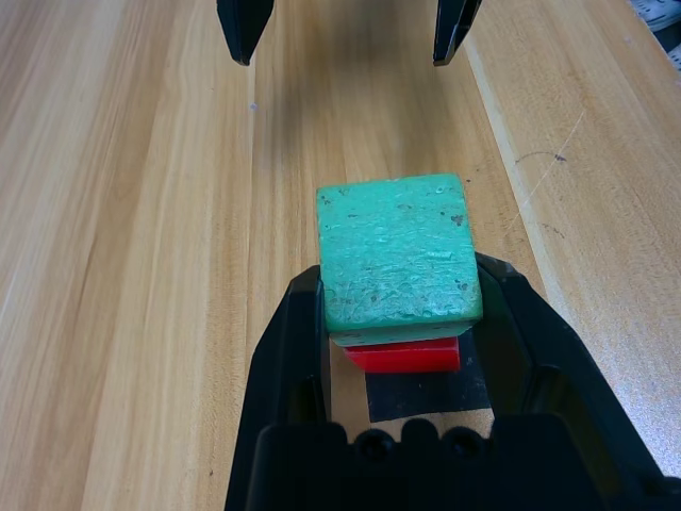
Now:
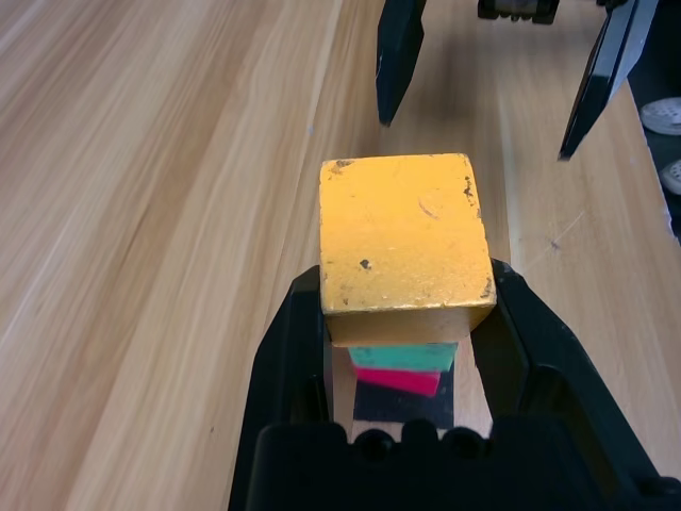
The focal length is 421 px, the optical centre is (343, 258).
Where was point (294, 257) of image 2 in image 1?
[263, 249]
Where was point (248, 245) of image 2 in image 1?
[211, 249]
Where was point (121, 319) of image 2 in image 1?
[89, 368]
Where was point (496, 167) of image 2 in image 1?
[469, 89]
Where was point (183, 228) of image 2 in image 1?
[137, 249]
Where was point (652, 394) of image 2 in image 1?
out of view
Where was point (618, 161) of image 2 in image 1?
[610, 43]
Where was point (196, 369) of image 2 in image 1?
[180, 405]
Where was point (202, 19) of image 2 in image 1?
[116, 24]
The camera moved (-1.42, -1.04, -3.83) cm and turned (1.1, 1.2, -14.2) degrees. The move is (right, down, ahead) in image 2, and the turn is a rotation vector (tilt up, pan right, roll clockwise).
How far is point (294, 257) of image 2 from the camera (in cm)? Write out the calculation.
Match in image 1: (263, 249)
Lens distortion: small
Without the rotation = (263, 249) rotated by (-1.1, -1.2, 14.2) degrees = (258, 236)
Disparity in x = 258 − 294 = -36 px
Pixels from centre = 258 − 343 = -85 px
Depth = (focal length × move right − pixels from centre × move ahead) ÷ disparity = (421 × (-1.42) − (-85) × (-3.83)) ÷ (-36) = (-597.82 − 325.55) ÷ (-36) = -923.37 ÷ (-36) = 25.6 cm
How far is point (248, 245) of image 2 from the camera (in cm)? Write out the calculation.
Match in image 1: (211, 249)
Lens distortion: small
Without the rotation = (211, 249) rotated by (-1.1, -1.2, 14.2) degrees = (207, 224)
Disparity in x = 207 − 248 = -41 px
Pixels from centre = 207 − 343 = -136 px
Depth = (focal length × move right − pixels from centre × move ahead) ÷ disparity = (421 × (-1.42) − (-136) × (-3.83)) ÷ (-41) = (-597.82 − 520.88) ÷ (-41) = -1118.7 ÷ (-41) = 27.3 cm
